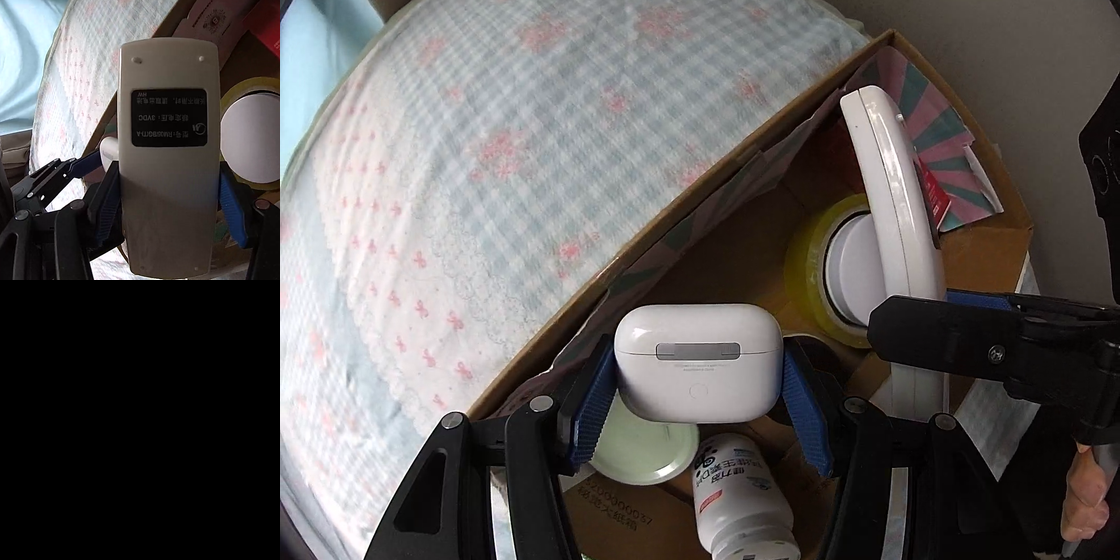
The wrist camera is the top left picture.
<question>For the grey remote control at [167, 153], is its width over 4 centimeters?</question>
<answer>yes</answer>
